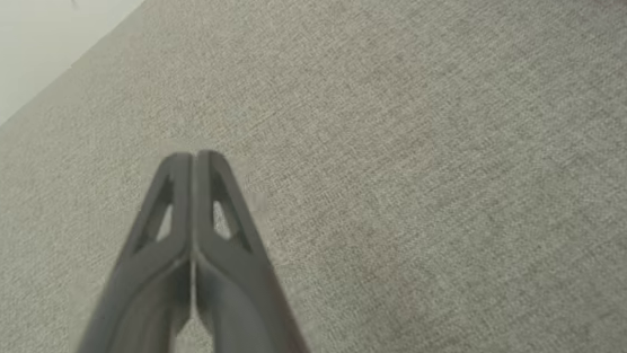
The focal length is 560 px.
Operator: Identify whichever of the point at [608, 72] and the point at [230, 98] lies farther from the camera. Answer in a sentence.
Robot: The point at [230, 98] is more distant.
Operator: Give the depth of the point at [386, 50] relative to the camera. Tell me briefly.
Robot: Close to 22.5 centimetres.
Operator: How far is the point at [230, 98] from the point at [547, 190]? Answer in a sentence.
Robot: I'd say 14.2 centimetres.
Operator: Let me check the distance from the point at [114, 43] to the point at [608, 72]. Tell me briefly.
Robot: About 32.4 centimetres apart.
Operator: Is the point at [547, 190] farther from the camera than the point at [264, 73], or is it the other way around? Tell me briefly.
Robot: Looks like the point at [264, 73].
Operator: What depth would a depth sensor at the camera report for the point at [114, 43]? Tell me briefly.
Robot: Roughly 39.2 centimetres from the viewpoint.
Operator: Distance, the point at [433, 73] to the point at [386, 50]? Tell me briefly.
Robot: About 2.6 centimetres.
Operator: Could you estimate how far the point at [433, 73] is from the camera? Answer in a sentence.
Robot: I'd say 20.8 centimetres.
